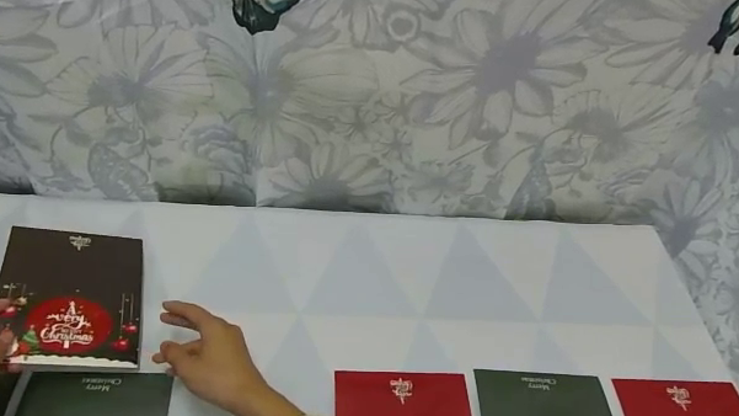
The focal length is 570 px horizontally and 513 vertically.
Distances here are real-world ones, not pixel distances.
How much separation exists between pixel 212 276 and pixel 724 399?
62.9 centimetres

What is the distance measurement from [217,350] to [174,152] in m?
0.353

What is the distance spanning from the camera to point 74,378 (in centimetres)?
59.7

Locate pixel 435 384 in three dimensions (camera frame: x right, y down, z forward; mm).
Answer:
(75, 224, 664)

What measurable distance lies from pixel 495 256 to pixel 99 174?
53.9cm

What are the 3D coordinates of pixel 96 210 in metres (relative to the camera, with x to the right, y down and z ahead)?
(-0.372, 0.005, 0.754)

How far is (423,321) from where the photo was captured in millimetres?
712

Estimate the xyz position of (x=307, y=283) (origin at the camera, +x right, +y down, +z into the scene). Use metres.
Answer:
(-0.079, 0.107, 0.722)

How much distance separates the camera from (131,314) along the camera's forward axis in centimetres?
64.7

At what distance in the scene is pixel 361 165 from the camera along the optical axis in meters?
0.764

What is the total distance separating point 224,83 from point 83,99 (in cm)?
15.8

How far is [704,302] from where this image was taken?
78.5 cm

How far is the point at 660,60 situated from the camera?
0.628m

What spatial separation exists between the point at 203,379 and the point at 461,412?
11.67 inches

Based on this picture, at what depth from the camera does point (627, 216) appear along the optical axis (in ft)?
2.969

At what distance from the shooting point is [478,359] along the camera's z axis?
2.226 ft

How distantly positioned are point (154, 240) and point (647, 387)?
0.636 metres

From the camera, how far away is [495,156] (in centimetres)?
74.4
